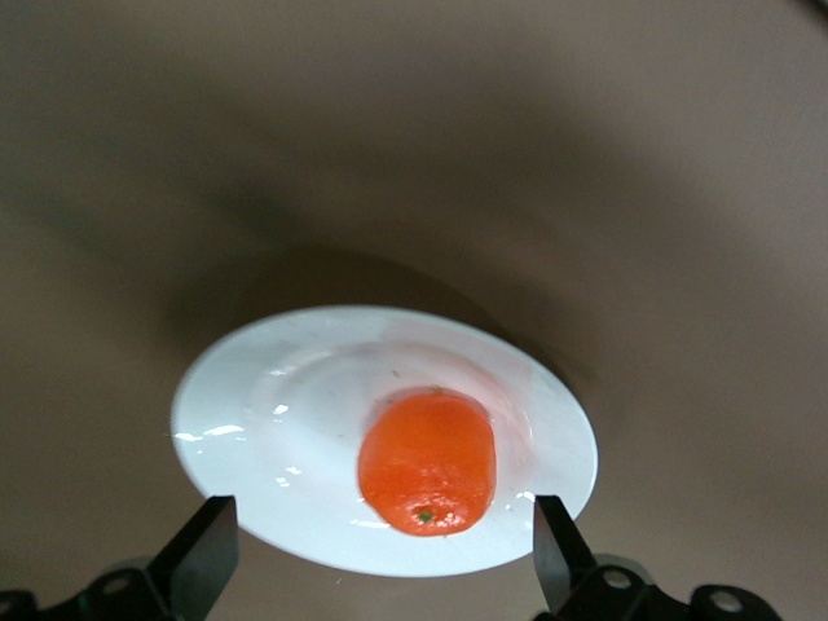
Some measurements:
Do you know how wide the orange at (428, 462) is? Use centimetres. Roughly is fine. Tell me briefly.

The real-world width of the orange at (428, 462) is close to 7 centimetres.

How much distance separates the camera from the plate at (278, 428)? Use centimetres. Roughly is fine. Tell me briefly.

Measured from the camera, the plate at (278, 428) is 29 centimetres away.

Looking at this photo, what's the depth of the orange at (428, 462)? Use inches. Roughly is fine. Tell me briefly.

The orange at (428, 462) lies at roughly 9 inches from the camera.

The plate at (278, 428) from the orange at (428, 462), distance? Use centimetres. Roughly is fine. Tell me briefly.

The distance from the plate at (278, 428) to the orange at (428, 462) is 11 centimetres.

